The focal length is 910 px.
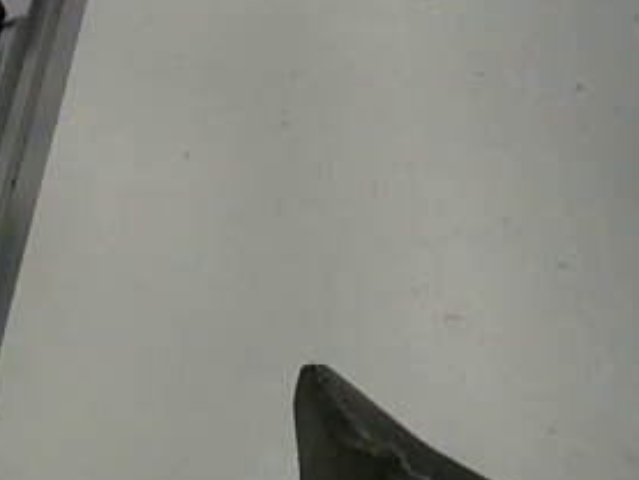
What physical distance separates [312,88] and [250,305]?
131 millimetres

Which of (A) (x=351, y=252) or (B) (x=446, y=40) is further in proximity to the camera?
(B) (x=446, y=40)

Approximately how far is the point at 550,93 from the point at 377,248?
10.5 centimetres

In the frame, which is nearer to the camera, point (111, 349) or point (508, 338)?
point (508, 338)

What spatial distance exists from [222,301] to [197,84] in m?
0.15

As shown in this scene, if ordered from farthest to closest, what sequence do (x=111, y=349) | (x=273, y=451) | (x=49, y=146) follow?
(x=49, y=146) → (x=111, y=349) → (x=273, y=451)

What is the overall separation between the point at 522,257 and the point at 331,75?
0.15m

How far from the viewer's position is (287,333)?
0.37 m

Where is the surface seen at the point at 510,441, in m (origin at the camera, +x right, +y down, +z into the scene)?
(0.064, 0.069, 0.320)

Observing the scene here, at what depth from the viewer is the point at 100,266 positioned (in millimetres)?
421

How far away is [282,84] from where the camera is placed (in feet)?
1.54

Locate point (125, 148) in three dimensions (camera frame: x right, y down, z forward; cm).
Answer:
(-10.2, -4.8, 47.1)

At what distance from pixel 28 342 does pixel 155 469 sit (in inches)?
3.92

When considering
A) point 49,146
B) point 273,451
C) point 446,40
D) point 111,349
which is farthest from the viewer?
point 49,146

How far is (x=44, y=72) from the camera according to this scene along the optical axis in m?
0.56

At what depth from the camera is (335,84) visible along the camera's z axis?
1.503 ft

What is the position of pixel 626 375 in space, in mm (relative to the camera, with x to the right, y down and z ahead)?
(103, 46, 326)

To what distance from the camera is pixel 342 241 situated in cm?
39.4

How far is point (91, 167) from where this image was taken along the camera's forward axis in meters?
0.47

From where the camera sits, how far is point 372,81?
452 mm

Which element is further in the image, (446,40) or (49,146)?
(49,146)

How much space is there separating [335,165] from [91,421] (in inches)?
6.30

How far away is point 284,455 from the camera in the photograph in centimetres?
33.6
